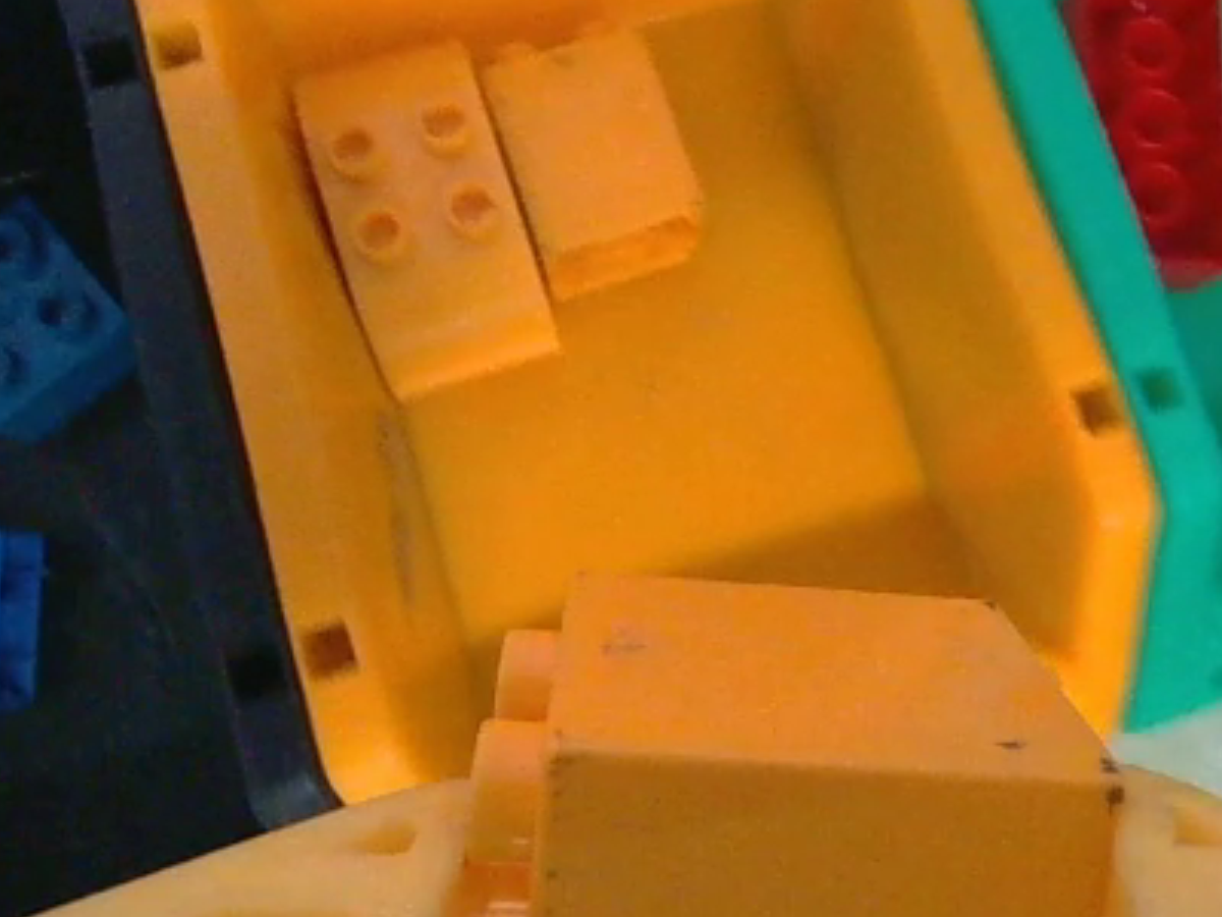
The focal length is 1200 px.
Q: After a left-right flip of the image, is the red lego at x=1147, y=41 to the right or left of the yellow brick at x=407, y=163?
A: Left
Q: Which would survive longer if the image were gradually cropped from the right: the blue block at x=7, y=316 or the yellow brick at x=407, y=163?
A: The blue block
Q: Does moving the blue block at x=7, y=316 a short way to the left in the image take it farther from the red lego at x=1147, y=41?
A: Yes
